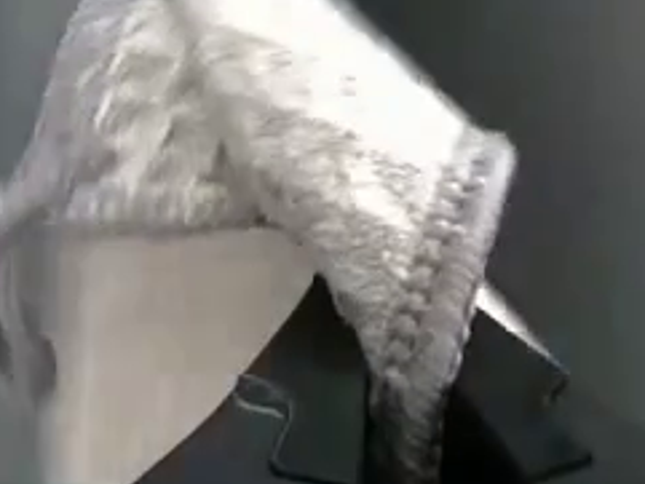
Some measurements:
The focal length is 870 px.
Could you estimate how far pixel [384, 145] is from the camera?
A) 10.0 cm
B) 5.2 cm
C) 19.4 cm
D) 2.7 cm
A

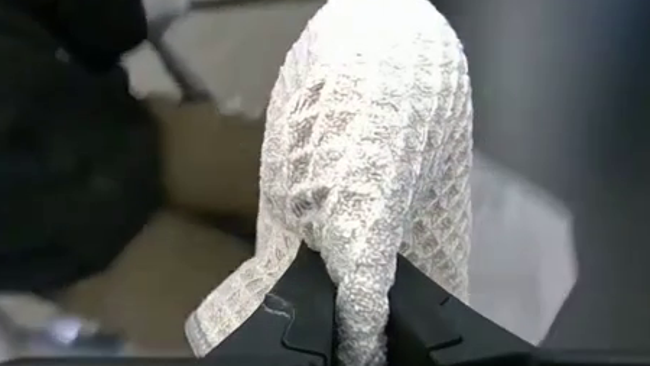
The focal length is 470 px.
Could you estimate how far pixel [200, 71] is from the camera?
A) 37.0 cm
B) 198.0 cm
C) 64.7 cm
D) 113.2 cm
B

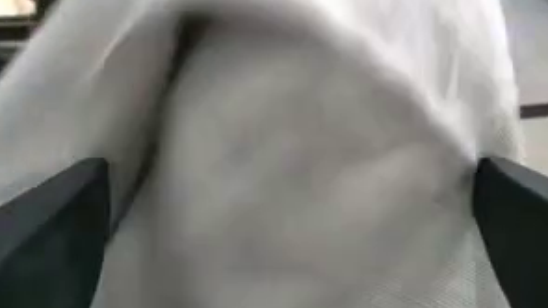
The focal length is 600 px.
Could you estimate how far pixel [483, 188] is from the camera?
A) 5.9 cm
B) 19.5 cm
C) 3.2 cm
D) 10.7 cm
D

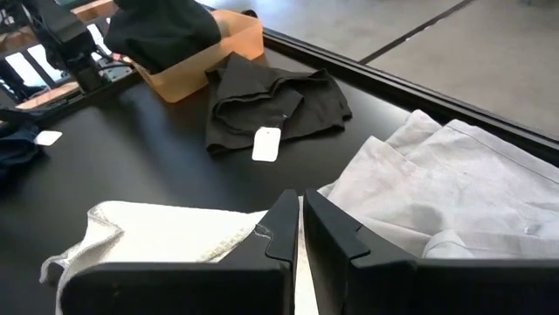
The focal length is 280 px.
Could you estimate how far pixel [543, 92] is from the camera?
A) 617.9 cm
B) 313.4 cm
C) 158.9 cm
C

